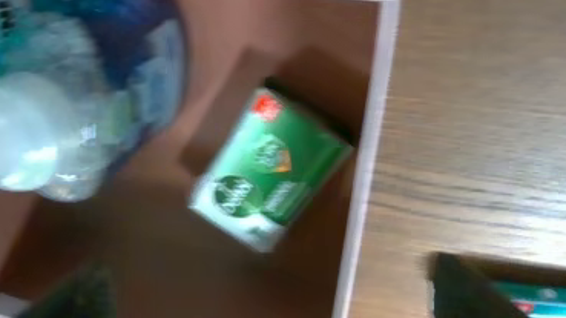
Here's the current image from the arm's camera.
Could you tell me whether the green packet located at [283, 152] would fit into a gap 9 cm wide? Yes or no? Yes.
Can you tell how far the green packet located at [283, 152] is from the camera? 26.1 cm from the camera.
